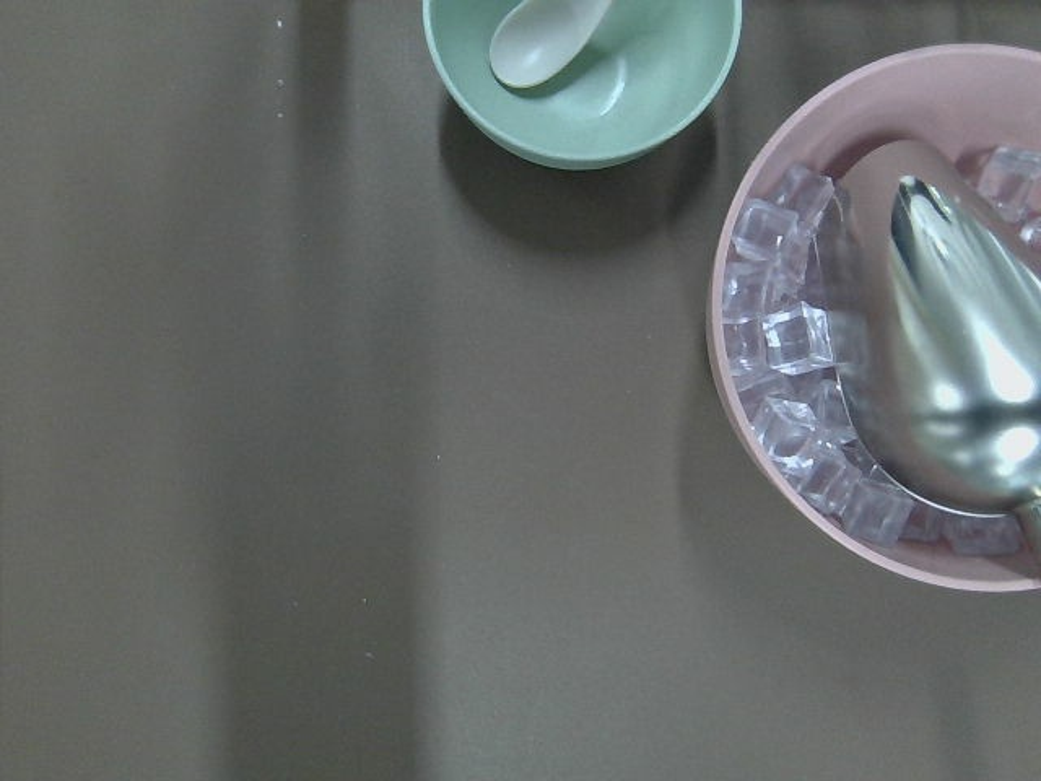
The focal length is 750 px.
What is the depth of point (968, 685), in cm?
34.8
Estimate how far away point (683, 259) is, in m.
0.364
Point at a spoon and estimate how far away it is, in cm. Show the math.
Location: (931, 280)
Endpoints: (930, 145), (930, 501)
Apparent size = 501 - 145 = 356 px
Physical size ≈ 14.5 cm
Distance = focal length × physical size / apparent size = 750 × 14.5 / 356 = 30.5 cm
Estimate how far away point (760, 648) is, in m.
0.349
